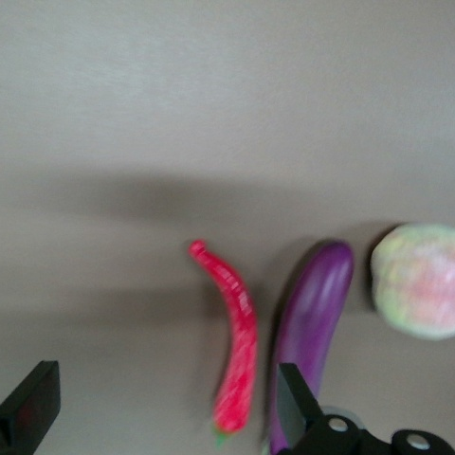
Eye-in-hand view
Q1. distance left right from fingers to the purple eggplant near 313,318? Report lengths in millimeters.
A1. right 97

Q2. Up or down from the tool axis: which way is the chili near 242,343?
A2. down

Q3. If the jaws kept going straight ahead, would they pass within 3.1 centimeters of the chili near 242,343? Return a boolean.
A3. false

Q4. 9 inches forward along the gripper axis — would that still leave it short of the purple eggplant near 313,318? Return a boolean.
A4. false

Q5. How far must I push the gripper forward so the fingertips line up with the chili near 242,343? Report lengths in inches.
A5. 4.4

